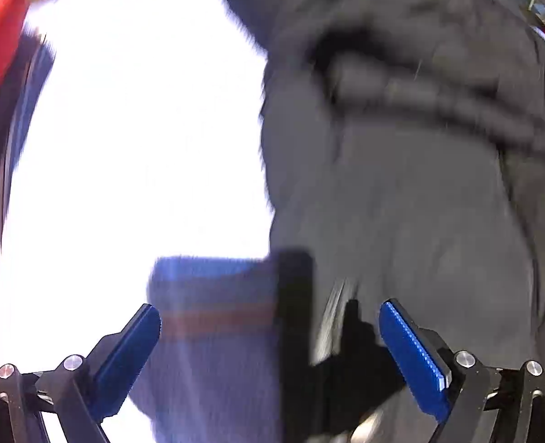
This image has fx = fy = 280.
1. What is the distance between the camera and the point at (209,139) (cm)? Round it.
23
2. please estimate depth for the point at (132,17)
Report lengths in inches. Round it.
10
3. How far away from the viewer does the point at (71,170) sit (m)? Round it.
0.21
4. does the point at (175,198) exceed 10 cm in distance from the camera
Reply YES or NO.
YES
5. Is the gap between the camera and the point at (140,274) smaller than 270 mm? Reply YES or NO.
YES
